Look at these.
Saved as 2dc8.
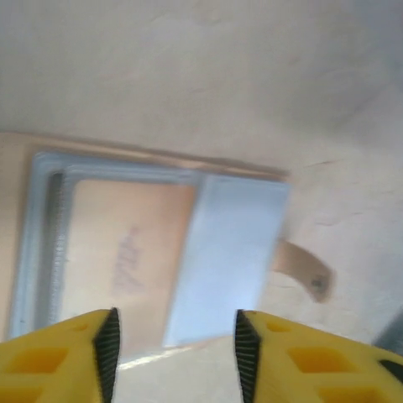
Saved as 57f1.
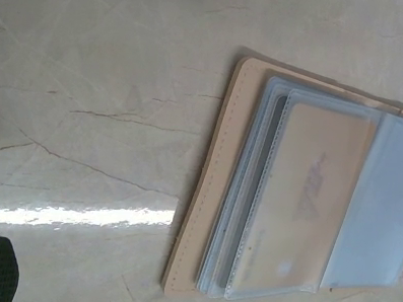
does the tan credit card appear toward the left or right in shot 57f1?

right

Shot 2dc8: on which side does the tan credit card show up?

left

